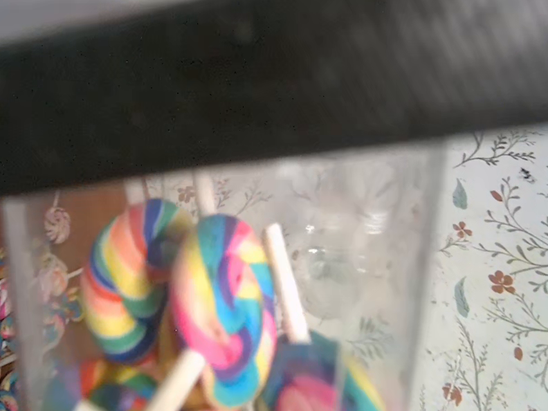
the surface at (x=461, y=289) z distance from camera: 37.8 centimetres
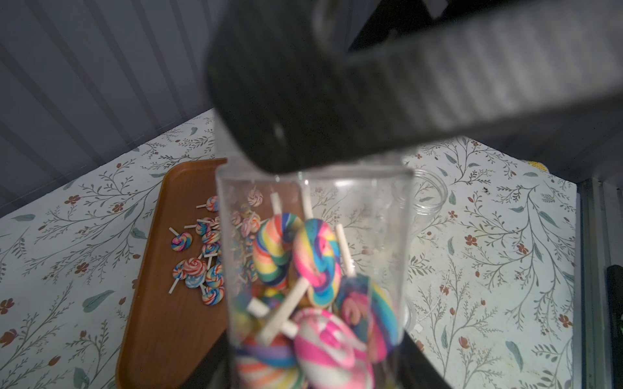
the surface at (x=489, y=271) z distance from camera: 31.8 centimetres
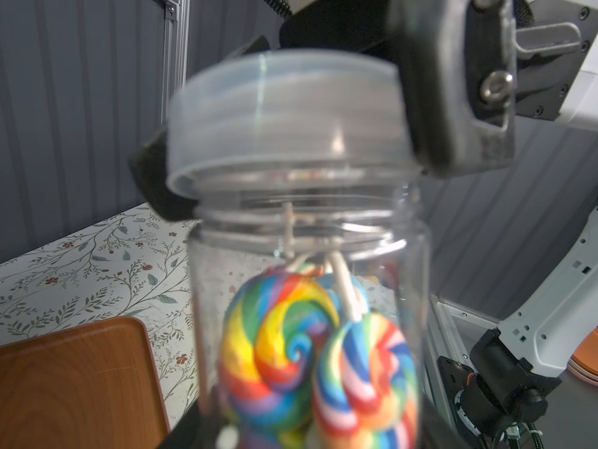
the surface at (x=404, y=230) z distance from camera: 6.6 centimetres
